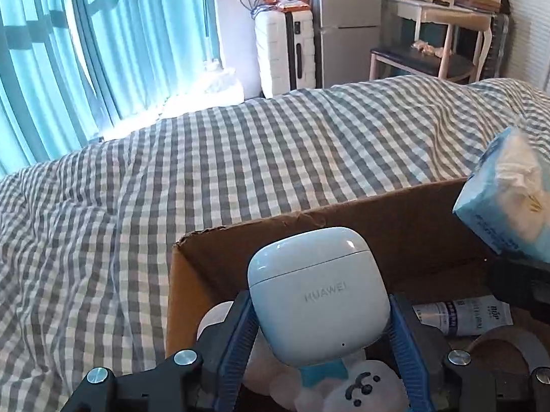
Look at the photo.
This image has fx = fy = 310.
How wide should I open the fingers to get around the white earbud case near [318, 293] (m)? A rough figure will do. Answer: 0.05 metres
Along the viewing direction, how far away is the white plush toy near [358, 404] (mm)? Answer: 112 millimetres
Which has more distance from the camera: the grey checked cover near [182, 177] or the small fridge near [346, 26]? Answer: the small fridge
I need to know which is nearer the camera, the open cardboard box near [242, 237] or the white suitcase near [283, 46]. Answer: the open cardboard box
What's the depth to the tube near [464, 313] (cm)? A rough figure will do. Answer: 19 centimetres
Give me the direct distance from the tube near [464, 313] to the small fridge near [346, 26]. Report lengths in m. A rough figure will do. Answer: 1.82 metres
